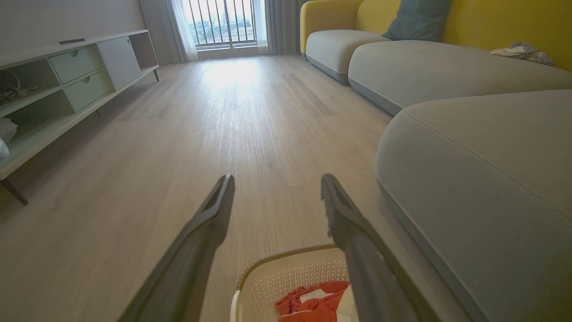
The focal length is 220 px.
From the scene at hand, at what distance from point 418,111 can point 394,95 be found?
718mm

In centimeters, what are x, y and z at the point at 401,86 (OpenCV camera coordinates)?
(60.9, -35.4, 113.0)

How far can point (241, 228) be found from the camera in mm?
695

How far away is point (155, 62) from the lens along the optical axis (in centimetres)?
210.2

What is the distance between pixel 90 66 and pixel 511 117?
1833mm

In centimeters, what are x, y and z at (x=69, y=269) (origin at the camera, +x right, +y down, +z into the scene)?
(-62.8, 33.6, 60.5)

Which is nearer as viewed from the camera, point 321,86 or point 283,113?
point 283,113

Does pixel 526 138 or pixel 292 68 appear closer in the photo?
pixel 526 138

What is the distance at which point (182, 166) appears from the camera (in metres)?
0.994

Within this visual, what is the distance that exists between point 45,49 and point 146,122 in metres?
0.590

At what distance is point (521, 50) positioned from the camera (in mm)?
899

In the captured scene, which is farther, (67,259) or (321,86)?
(321,86)

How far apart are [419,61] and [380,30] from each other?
4.074ft

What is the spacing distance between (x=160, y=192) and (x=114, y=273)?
326 mm

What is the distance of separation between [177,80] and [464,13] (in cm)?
242.8

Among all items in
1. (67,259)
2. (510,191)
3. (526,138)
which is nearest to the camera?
(510,191)

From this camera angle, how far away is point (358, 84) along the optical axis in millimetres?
1557

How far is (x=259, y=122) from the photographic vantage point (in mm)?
1327

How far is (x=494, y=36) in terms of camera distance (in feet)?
3.617

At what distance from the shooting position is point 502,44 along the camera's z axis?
3.523ft

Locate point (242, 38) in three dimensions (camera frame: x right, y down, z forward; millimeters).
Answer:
(-607, -1691, 3165)

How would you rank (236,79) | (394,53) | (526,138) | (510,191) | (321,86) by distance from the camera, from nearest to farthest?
(510,191), (526,138), (394,53), (321,86), (236,79)

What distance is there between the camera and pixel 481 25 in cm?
116.4
